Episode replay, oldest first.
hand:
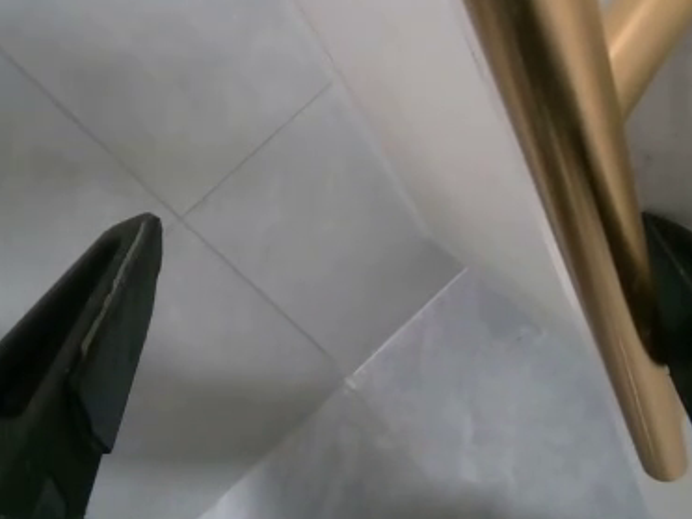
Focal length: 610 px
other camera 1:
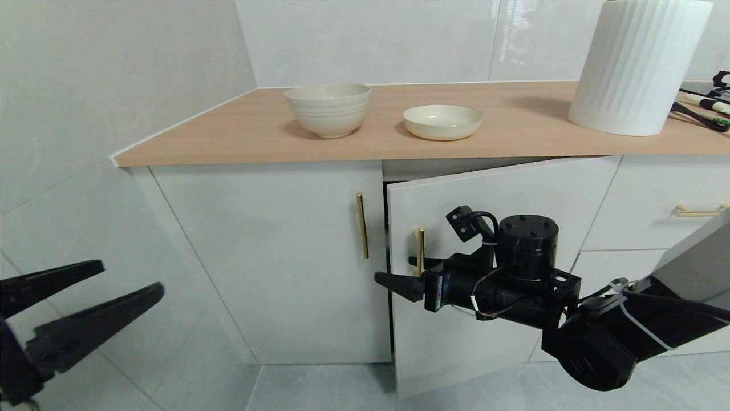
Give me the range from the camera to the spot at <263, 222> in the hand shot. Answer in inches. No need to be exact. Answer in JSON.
{"result_in": 27}
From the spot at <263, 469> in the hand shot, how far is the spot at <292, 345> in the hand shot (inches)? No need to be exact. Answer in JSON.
{"result_in": 9}
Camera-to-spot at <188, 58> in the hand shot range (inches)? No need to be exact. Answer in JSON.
{"result_in": 21}
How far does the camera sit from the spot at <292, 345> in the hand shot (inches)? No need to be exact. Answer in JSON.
{"result_in": 32}
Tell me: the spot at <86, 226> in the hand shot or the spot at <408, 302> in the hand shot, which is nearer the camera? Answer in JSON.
{"result": "spot at <86, 226> in the hand shot"}
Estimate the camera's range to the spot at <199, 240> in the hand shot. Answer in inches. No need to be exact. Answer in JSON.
{"result_in": 26}
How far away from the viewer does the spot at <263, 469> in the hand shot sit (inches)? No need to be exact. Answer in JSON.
{"result_in": 35}
